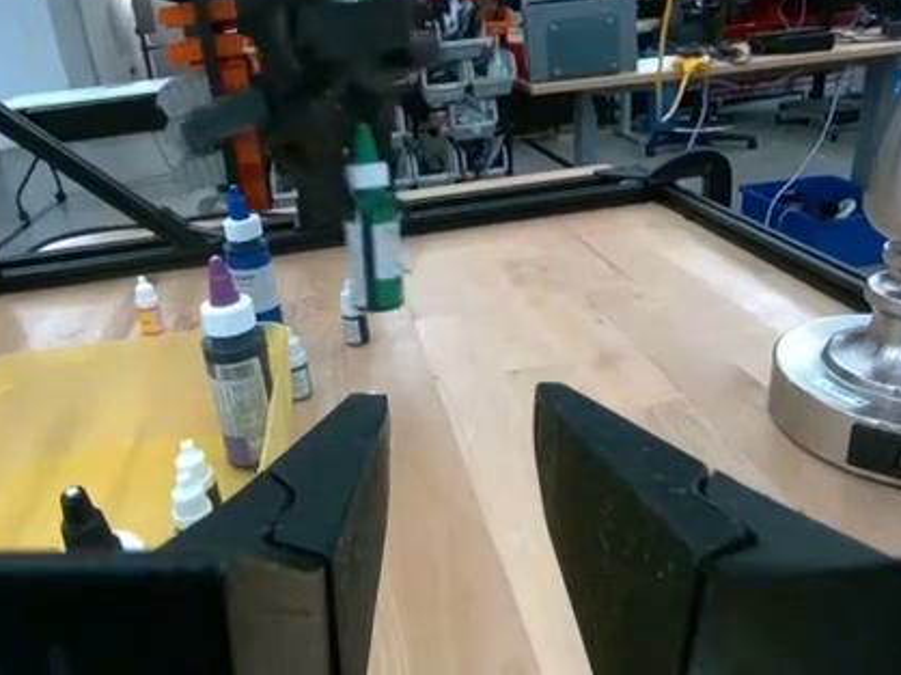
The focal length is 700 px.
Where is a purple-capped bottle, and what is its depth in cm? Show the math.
Pixel: (236, 343)
Edge pixels: (207, 366), (265, 357)
Size in pixels = √((265 − 207)² + (366 − 357)²) = 59 px
Actual size ≈ 2.9 cm
Distance = focal length × actual size / size in pixels = 700 × 2.9 / 59 = 34.4 cm
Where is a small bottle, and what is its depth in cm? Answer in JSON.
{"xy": [145, 296], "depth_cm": 56.5}
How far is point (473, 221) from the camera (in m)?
0.760
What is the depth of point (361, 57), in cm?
41.4
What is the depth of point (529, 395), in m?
0.432
